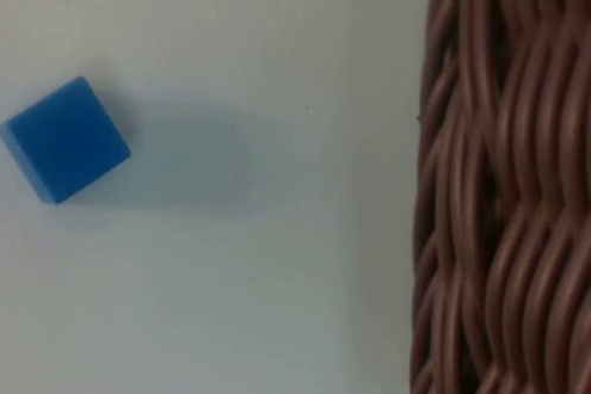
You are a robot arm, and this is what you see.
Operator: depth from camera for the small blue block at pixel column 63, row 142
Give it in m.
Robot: 0.240
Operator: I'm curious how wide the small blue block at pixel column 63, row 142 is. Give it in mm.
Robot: 34
